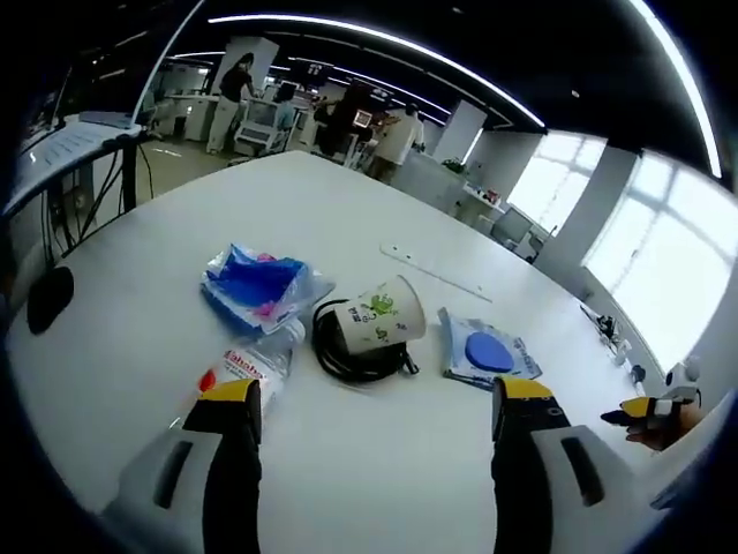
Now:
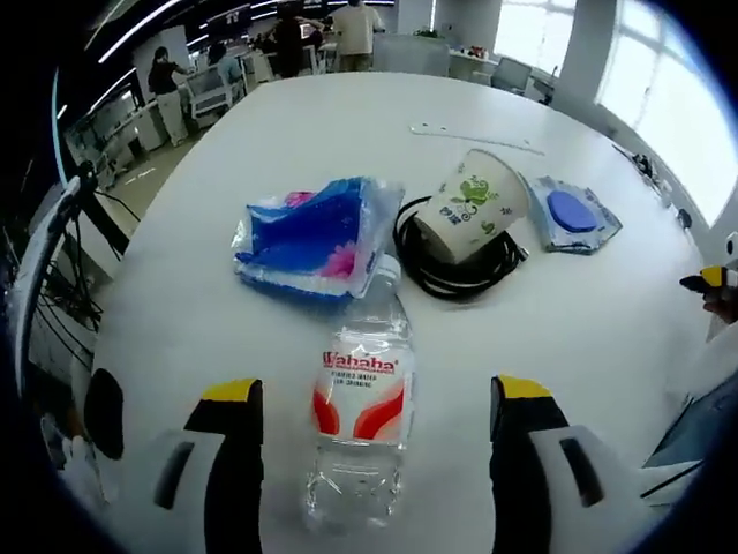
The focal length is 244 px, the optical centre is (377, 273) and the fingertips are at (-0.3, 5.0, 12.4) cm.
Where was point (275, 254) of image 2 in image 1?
[232, 285]
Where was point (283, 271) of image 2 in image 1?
[230, 298]
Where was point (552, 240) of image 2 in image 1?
[451, 368]
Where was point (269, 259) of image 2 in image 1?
[227, 286]
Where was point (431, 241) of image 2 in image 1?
[339, 332]
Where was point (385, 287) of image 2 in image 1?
[286, 339]
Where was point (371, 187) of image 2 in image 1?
[307, 271]
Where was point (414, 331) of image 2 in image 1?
[292, 375]
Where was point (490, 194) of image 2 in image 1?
[392, 310]
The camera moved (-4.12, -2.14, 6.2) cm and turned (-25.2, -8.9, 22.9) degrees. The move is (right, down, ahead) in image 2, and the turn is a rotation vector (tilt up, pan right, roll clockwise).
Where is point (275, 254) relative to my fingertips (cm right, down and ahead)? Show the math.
Match in image 1: (232, 285)
Lens distortion: too large to triangulate
Depth ≈ 17.9 cm
Right of the camera ≈ -8.0 cm
Down from the camera ≈ -1.5 cm
Offset = (right, down, depth) − fingertips = (-8.0, -1.5, 17.9) − (-0.3, 5.0, 12.4) = (-7.7, -6.5, 5.5) cm
Is that point where the fingertips would close? no
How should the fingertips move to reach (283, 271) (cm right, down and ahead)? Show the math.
Match in image 1: (230, 298)
Lens distortion: too large to triangulate
Depth ≈ 16.6 cm
Right of the camera ≈ -6.8 cm
Down from the camera ≈ -0.1 cm
Offset = (right, down, depth) − fingertips = (-6.8, -0.1, 16.6) − (-0.3, 5.0, 12.4) = (-6.5, -5.1, 4.2) cm
Is that point where the fingertips would close? no
